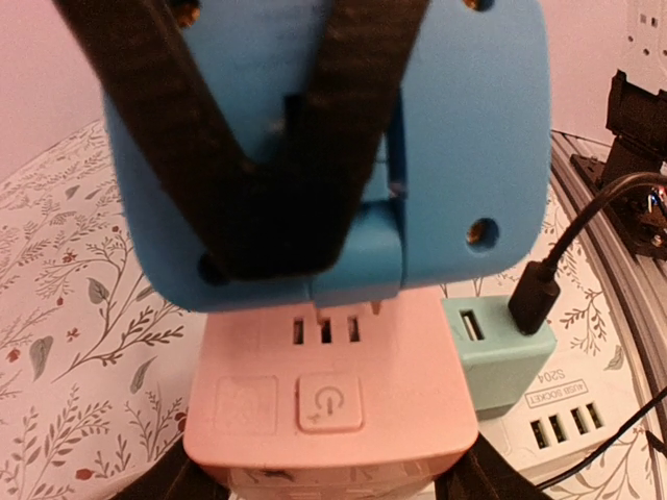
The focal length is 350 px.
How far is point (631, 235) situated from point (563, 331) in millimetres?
165

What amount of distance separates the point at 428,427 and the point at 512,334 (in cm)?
5.3

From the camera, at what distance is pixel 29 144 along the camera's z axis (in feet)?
1.310

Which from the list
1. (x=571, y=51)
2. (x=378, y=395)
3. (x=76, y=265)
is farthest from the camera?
(x=571, y=51)

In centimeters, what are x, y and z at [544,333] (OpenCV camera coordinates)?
(7.0, 2.9, 9.9)

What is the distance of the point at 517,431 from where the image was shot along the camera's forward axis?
5.43 inches

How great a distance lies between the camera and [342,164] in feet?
0.125

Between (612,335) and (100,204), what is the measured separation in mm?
435

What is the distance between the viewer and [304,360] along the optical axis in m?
0.073

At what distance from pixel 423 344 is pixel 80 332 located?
0.206 m

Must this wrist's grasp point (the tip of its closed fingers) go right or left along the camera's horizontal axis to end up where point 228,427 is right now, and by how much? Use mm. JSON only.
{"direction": "left", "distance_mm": 20}

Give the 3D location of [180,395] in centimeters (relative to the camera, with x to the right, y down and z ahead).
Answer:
(-7.4, 7.5, 15.5)

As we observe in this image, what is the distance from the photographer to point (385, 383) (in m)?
0.069

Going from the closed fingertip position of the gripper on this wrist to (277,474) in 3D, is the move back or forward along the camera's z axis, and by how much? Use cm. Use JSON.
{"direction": "back", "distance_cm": 3.3}

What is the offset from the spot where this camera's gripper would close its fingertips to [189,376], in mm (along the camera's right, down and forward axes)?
(-73, 15, 72)

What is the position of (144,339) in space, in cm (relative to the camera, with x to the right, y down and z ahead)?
(-10.7, 5.4, 18.1)

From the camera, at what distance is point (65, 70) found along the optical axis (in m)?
0.427

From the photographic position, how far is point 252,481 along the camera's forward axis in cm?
6.4

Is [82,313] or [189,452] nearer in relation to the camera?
[189,452]

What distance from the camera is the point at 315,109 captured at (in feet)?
0.114

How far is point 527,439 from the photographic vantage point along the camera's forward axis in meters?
0.134

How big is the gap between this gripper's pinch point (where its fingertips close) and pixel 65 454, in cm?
14.2

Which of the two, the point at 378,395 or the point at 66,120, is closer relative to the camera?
the point at 378,395

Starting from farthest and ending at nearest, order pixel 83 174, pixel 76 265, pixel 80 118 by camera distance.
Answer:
pixel 80 118 → pixel 83 174 → pixel 76 265

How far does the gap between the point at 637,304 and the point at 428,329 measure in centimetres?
24.2

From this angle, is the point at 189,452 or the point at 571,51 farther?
the point at 571,51

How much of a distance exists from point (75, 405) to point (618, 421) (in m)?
0.291
